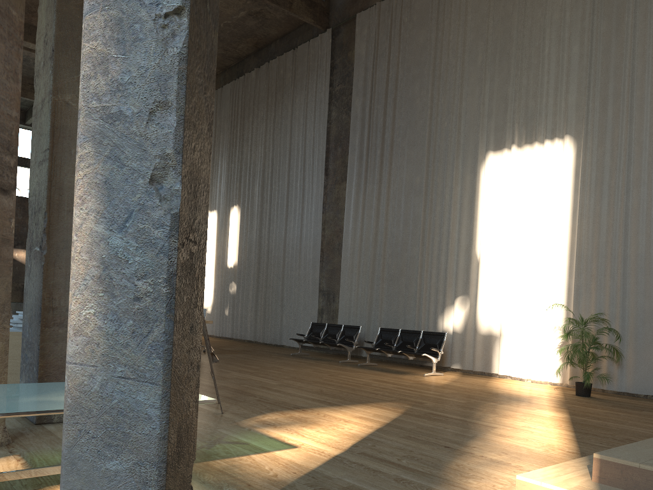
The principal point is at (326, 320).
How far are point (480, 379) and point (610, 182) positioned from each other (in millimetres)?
4021

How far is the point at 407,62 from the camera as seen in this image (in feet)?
42.1

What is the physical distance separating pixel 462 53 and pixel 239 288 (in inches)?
381

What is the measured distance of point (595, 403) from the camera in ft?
26.3

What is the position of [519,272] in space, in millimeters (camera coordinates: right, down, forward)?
(3617, -901, 10507)

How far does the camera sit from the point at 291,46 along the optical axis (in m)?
16.6

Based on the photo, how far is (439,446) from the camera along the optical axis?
4780 millimetres

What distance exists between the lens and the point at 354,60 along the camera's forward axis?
47.5 feet

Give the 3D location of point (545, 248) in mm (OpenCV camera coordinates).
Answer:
(3962, -1307, 10136)

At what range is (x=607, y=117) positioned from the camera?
9.36 m

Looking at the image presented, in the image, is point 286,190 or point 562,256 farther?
point 286,190

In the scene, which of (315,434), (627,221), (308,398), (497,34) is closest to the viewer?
(315,434)

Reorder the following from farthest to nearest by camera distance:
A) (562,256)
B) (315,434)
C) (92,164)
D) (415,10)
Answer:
(415,10), (562,256), (315,434), (92,164)

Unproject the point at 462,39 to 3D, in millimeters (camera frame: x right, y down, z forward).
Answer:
(2831, -5866, 11708)

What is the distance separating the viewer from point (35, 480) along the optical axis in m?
3.30

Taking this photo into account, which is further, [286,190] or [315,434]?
[286,190]

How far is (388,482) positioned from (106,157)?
274cm

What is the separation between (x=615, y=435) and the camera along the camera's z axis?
571 centimetres

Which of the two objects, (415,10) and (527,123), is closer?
(527,123)

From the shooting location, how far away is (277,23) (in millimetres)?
16211

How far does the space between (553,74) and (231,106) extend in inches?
460

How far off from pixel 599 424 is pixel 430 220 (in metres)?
6.80

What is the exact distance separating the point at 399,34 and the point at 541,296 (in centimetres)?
718
